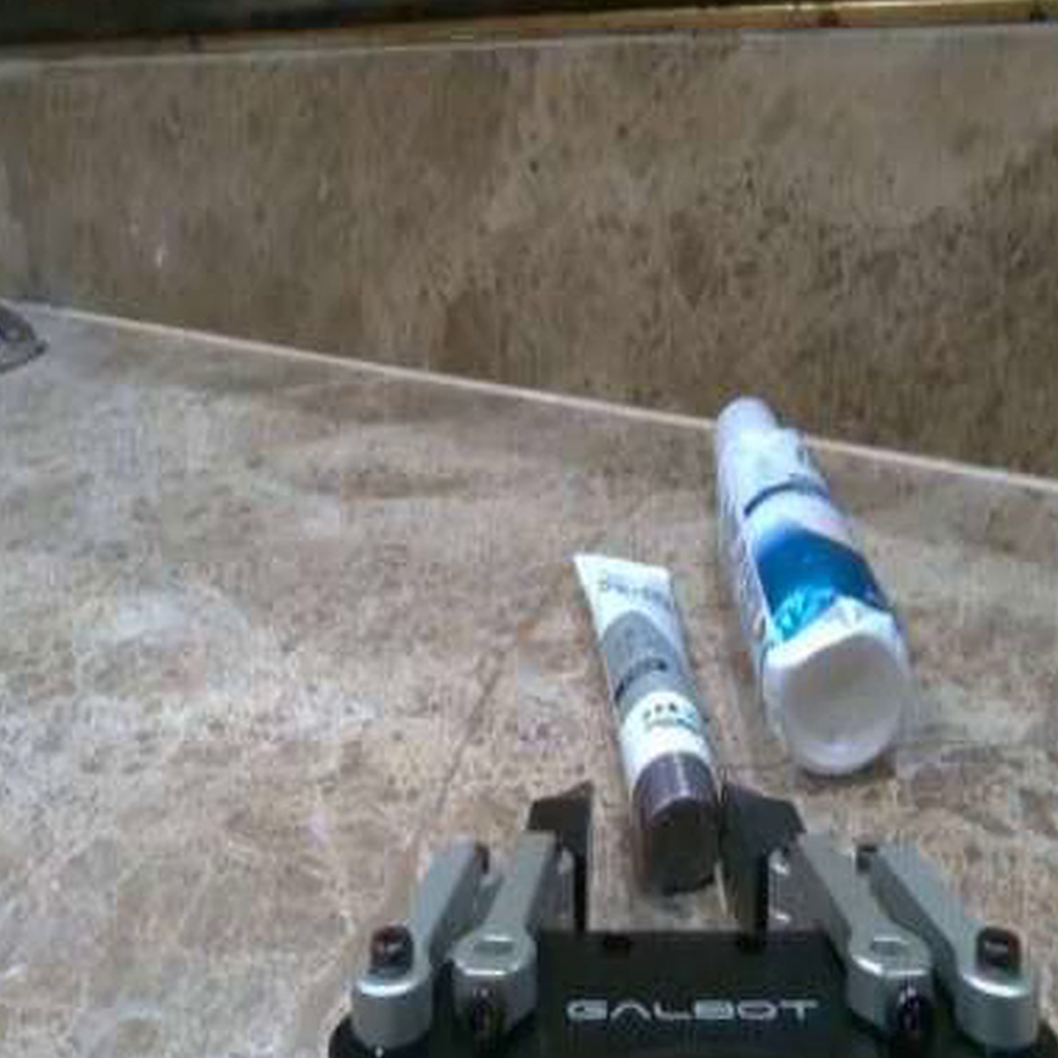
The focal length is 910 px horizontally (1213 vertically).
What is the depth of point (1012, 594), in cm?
29.5
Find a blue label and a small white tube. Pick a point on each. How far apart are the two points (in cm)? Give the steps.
Blue label: at (800, 591), depth ≈ 24.0 cm
Small white tube: at (647, 686), depth ≈ 24.2 cm
Gap across the image ≈ 4.4 cm
Depth gap = 24.2 − 24.0 = 0.2 cm
Total distance = √(gap across the image² + depth gap²) = √(4.4² + 0.2²) = 4.4 cm
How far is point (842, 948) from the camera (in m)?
0.137
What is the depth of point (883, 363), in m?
0.357
